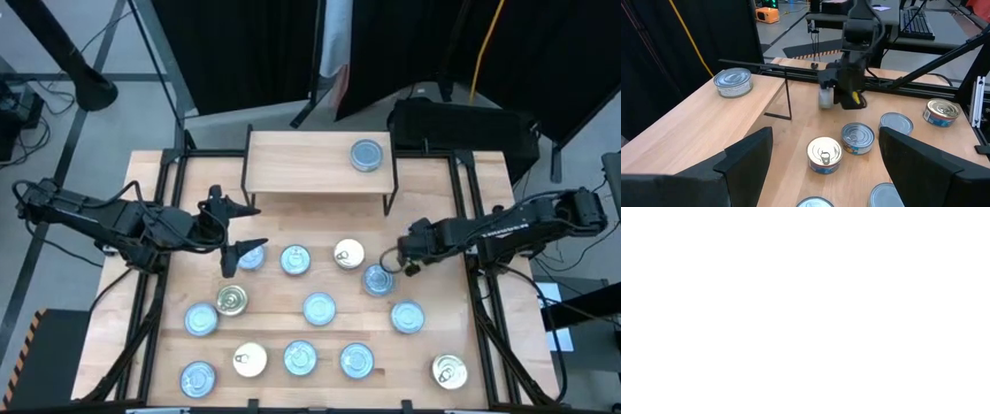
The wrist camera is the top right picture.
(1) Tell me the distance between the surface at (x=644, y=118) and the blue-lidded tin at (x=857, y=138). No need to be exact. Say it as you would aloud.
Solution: fifty-four inches
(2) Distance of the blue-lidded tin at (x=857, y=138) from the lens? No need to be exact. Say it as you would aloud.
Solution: nineteen inches
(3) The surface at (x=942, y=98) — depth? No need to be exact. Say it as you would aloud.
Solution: twenty-five inches
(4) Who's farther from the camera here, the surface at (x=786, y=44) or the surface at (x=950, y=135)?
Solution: the surface at (x=786, y=44)
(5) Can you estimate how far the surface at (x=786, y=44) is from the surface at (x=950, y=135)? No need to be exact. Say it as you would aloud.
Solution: one hundred twenty-three inches
